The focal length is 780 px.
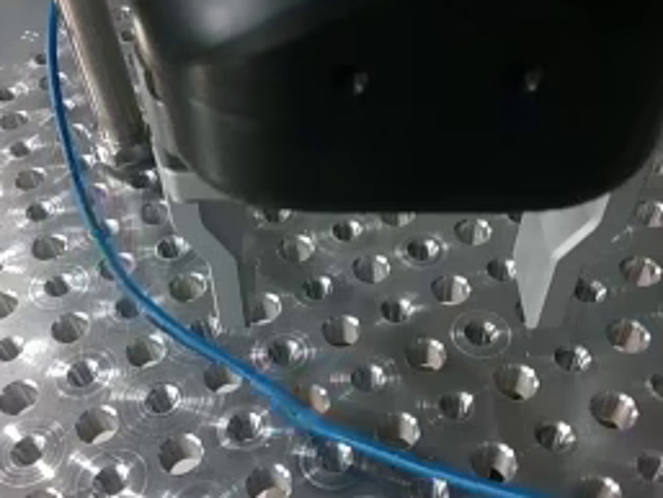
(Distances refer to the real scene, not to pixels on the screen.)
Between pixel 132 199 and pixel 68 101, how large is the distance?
5.2 centimetres

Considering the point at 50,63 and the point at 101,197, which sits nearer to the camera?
the point at 101,197

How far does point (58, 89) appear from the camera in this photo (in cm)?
24.2

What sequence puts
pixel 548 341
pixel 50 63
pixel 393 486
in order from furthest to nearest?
1. pixel 50 63
2. pixel 548 341
3. pixel 393 486

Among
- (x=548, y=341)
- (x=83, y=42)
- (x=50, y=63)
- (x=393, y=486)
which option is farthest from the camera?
(x=50, y=63)

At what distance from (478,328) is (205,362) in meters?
0.063

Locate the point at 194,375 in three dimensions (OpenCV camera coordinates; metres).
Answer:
(-0.030, 0.028, 0.174)

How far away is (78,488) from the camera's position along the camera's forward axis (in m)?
0.157

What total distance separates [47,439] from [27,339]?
2.9cm

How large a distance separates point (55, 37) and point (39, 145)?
0.172 ft

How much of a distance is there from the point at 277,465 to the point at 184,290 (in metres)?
0.053

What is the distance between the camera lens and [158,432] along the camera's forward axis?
164 millimetres

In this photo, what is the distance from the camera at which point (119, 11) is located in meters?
0.275

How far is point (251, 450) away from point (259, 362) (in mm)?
22

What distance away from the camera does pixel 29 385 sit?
17.5 cm

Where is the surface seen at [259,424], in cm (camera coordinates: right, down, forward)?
(-1.5, 3.7, 16.5)

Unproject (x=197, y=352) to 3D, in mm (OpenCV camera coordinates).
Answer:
(-31, 24, 178)

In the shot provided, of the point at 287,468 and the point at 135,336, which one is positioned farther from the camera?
the point at 135,336

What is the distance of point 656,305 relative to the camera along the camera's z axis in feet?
0.587

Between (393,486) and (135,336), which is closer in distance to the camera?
(393,486)

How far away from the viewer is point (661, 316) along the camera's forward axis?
0.177m

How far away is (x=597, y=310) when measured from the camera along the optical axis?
0.179 meters

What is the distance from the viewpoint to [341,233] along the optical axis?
0.201 meters
